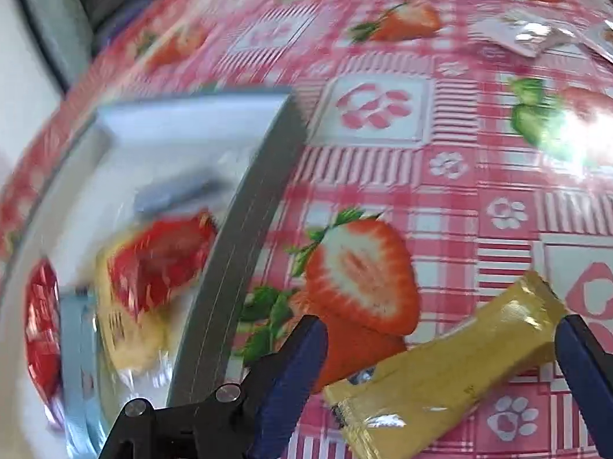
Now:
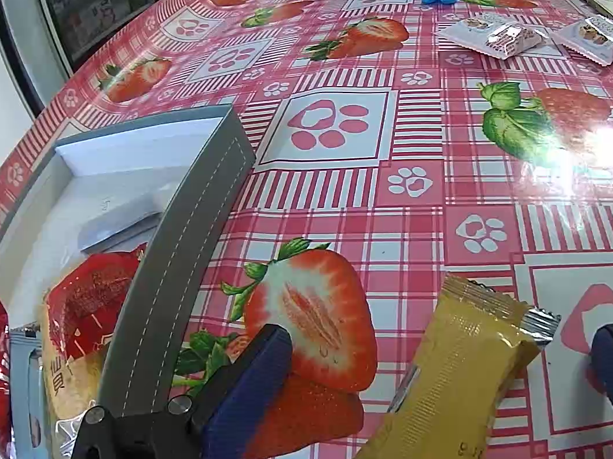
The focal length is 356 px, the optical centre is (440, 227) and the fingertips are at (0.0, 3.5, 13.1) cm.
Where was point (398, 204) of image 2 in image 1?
[438, 184]
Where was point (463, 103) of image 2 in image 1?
[495, 96]
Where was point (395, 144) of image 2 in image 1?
[435, 131]
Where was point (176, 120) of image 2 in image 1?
[232, 97]
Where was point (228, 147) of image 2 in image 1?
[288, 126]
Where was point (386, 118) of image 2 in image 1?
[426, 105]
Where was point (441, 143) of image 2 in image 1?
[475, 132]
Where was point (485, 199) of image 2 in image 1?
[511, 185]
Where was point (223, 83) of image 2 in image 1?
[266, 58]
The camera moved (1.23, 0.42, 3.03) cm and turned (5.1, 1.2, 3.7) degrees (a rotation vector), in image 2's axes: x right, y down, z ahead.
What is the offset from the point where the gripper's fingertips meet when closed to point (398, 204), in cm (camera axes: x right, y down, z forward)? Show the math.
Match in image 1: (438, 184)
Lens distortion: small
With the camera's turn undone = (438, 184) rotated by (-5.1, -1.2, -3.7) degrees = (429, 216)
Disparity in x = 429 − 398 = 31 px
Pixels from centre = 429 − 440 = -11 px
Depth = (focal length × move right − pixels from centre × move ahead) / disparity = (356 × 1.23 − (-11) × 3.03) / 31 = (437.88 − (-33.33)) / 31 = 471.21 / 31 = 15.2 cm
Right of the camera = (x − centre x) × depth / focal length = (398 − 440) × 15.2 / 356 = -1.8 cm
Down from the camera = (y − centre y) × depth / focal length = (204 − 227) × 15.2 / 356 = -1.0 cm
From the fingertips = (right, down, depth) − fingertips = (-1.8, -1.0, 15.2) − (0.0, 3.5, 13.1) = (-1.8, -4.5, 2.1) cm
Between the fingers? no
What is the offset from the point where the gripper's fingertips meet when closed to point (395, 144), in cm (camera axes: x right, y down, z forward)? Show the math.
Match in image 1: (435, 131)
Lens distortion: small
With the camera's turn undone = (435, 131) rotated by (-5.1, -1.2, -3.7) degrees = (423, 165)
Disparity in x = 423 − 395 = 28 px
Pixels from centre = 423 − 440 = -17 px
Depth = (focal length × move right − pixels from centre × move ahead) / disparity = (356 × 1.23 − (-17) × 3.03) / 28 = (437.88 − (-51.51)) / 28 = 489.39 / 28 = 17.5 cm
Right of the camera = (x − centre x) × depth / focal length = (395 − 440) × 17.5 / 356 = -2.2 cm
Down from the camera = (y − centre y) × depth / focal length = (144 − 227) × 17.5 / 356 = -4.1 cm
From the fingertips = (right, down, depth) − fingertips = (-2.2, -4.1, 17.5) − (0.0, 3.5, 13.1) = (-2.2, -7.6, 4.4) cm
Between the fingers? no
